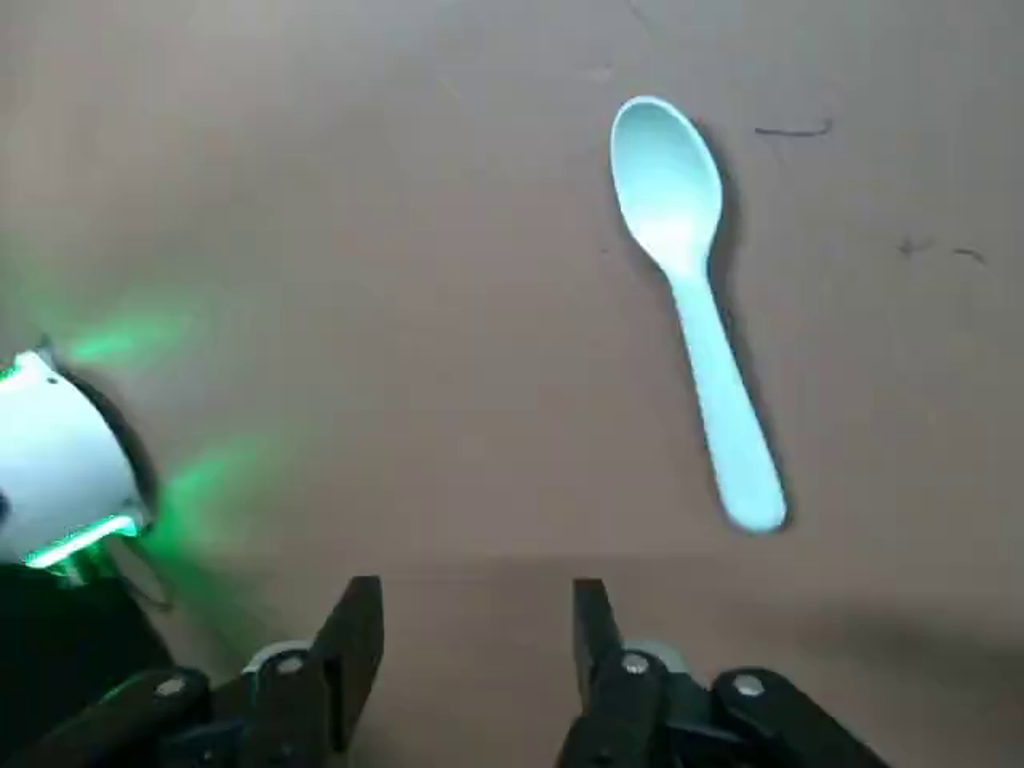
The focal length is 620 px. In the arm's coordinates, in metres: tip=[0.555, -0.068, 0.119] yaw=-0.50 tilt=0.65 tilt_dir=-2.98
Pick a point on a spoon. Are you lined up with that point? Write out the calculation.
Spoon: pixel (700, 309)
Spot straight below the gripper: (646, 402)
Offset right in the picture ~ 0.016 m
Offset up in the picture ~ 0.043 m
Picture right, in the arm's axes = (cos(yaw), sin(yaw)) = (cos(-0.50), sin(-0.50)) = (0.878, -0.479)
Picture up, in the arm's axes = (-sin(yaw), cos(yaw)) = (0.479, 0.878)
Move = offset right * picture right + offset up * picture up = 0.016 * (0.878, -0.479) + 0.043 * (0.479, 0.878) = (0.035, 0.030) m
Target = tip + move = (0.555, -0.068) + (0.035, 0.030) = (0.590, -0.038) m
Length of the move = sqrt(0.035**2 + 0.030**2) = 0.046 m
Lined up (within 0.02 m)? 0.046 >= 0.02, so no
